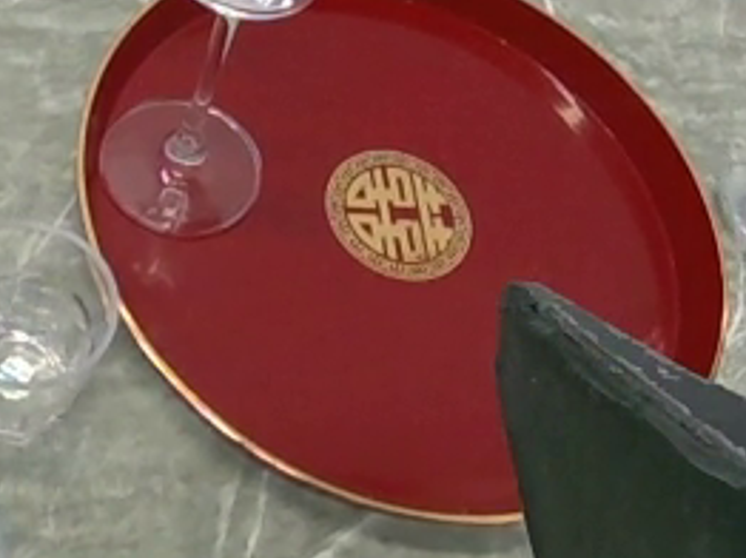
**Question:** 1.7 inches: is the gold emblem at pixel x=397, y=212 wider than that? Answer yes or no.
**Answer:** yes

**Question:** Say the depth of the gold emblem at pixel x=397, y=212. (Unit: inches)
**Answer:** about 20.4 inches

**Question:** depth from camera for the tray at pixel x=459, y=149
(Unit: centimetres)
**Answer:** about 54.9 centimetres

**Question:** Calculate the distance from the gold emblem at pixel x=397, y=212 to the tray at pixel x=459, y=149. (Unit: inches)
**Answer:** about 2.2 inches

